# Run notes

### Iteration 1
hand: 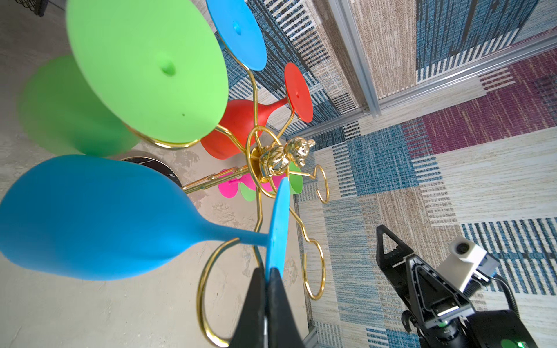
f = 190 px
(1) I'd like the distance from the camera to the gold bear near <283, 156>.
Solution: About 16.4 cm.
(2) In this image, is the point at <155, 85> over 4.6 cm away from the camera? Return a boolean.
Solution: True
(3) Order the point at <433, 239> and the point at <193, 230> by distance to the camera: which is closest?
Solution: The point at <193, 230>.
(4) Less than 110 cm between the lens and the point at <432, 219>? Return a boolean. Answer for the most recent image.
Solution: True
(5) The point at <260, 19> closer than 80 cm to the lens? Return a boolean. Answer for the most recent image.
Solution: True

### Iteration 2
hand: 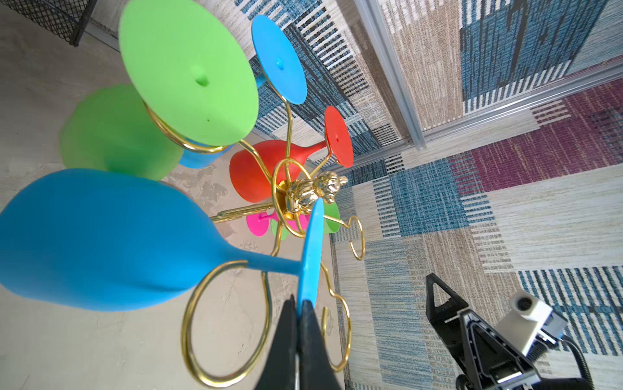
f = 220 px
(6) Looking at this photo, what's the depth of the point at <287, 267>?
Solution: About 10.2 cm.
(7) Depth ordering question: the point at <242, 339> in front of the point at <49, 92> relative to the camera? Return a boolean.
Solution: False
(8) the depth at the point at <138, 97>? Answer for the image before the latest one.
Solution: About 9.0 cm.

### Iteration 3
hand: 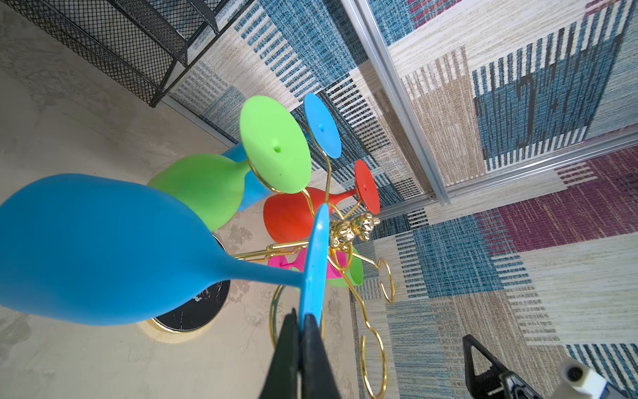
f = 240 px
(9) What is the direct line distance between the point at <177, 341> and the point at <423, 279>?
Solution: About 71.3 cm.
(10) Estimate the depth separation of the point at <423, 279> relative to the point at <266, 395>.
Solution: About 74.0 cm.

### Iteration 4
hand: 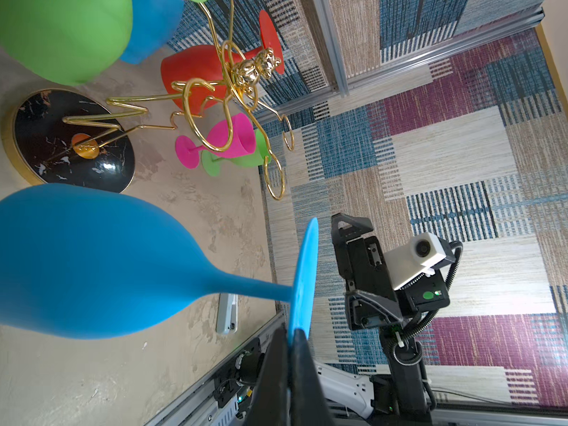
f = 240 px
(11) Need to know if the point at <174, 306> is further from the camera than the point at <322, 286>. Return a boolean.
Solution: False
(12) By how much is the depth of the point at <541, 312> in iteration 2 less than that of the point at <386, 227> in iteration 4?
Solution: 50.5 cm.

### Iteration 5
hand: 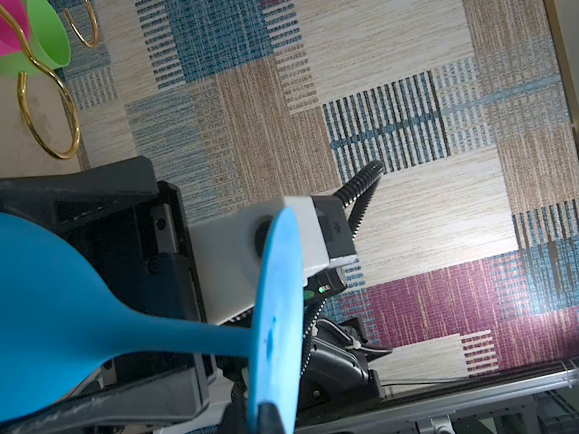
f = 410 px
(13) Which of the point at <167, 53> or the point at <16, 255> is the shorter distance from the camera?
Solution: The point at <16, 255>.
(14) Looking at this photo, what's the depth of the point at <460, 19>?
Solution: About 78.7 cm.
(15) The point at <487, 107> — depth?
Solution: About 80.7 cm.

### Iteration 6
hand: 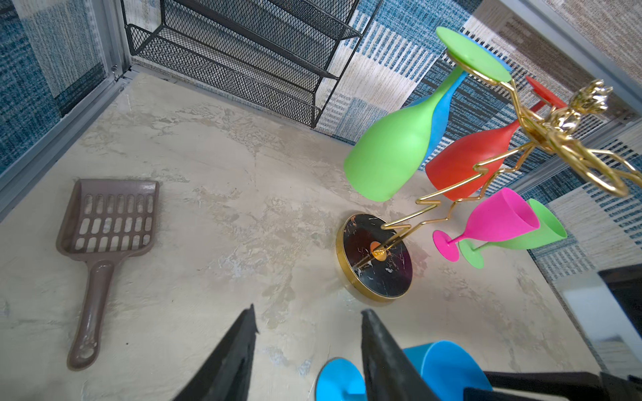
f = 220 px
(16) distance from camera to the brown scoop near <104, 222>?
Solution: About 27.8 cm.
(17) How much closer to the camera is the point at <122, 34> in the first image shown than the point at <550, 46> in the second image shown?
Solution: 38.3 cm.
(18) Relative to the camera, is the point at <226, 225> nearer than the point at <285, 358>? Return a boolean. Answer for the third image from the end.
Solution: False
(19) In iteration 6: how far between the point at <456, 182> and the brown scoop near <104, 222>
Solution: About 49.6 cm.
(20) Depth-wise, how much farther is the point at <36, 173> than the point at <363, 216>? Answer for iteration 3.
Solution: About 4.3 cm.
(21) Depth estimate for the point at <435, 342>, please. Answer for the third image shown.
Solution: About 72.0 cm.
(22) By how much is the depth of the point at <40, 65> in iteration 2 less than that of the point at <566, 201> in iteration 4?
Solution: 31.8 cm.
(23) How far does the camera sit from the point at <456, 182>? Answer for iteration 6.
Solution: About 35.6 cm.
